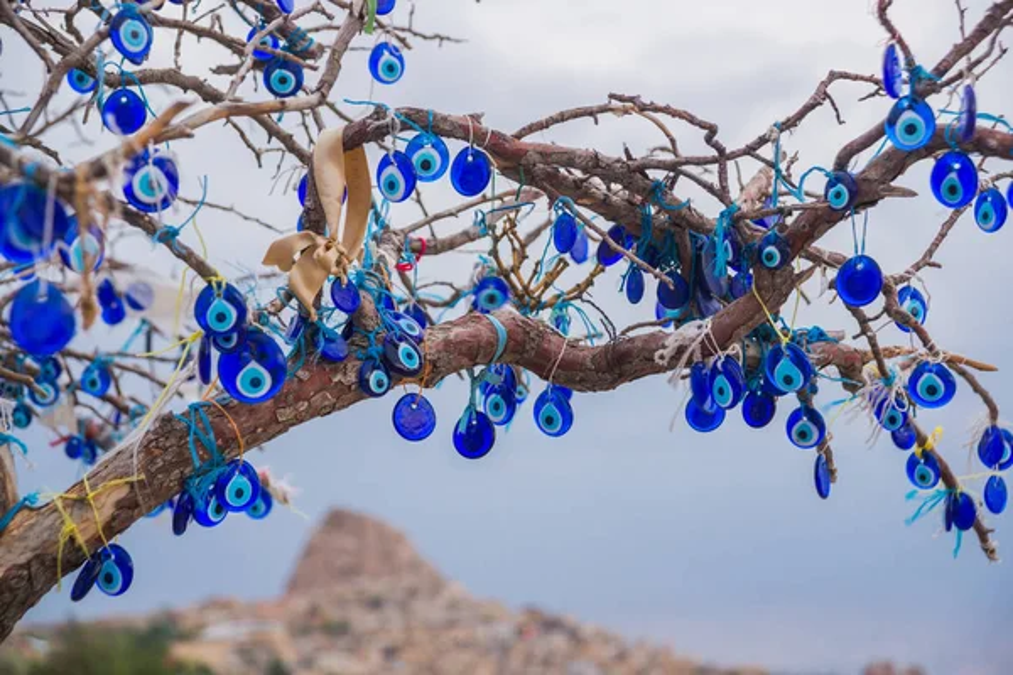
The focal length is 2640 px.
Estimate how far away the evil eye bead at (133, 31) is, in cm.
297.6
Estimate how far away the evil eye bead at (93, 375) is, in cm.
365.6
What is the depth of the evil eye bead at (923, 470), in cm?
325.3
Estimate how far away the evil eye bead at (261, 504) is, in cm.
326.8
